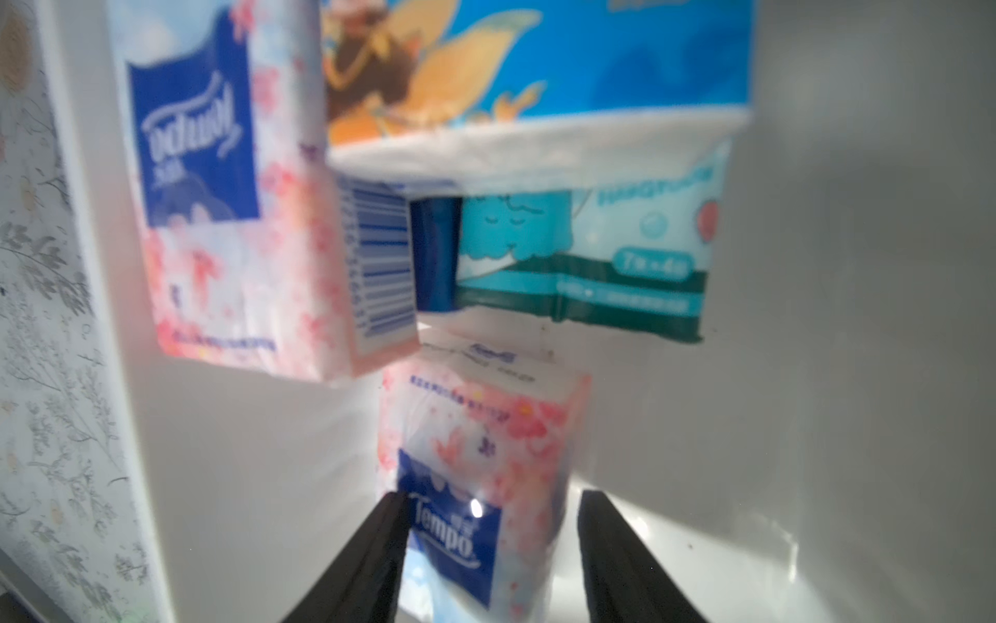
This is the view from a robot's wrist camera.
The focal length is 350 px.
<question>To line the tool tip up with the dark blue packet near (x=433, y=213), do you move up or down in the image?</question>
<answer>Up</answer>
<question>To line the tool tip up with the teal fish packet near (x=599, y=256), do you move up or down in the image?</question>
<answer>Up</answer>
<question>sideways move needed to align with the teal fish packet near (x=599, y=256)? (Unit: cm) Round it.</question>
<answer>Right by 2 cm</answer>
<question>Do I correct left or right to get aligned with the dark blue packet near (x=433, y=213)?</question>
<answer>Left</answer>
<question>Estimate the camera's range to the teal fish packet near (x=599, y=256). (Unit: cm) Round it.</question>
<answer>7 cm</answer>
<question>Tell me the distance between the camera and the dark blue packet near (x=433, y=213). (Unit: cm) Round it.</question>
<answer>7 cm</answer>
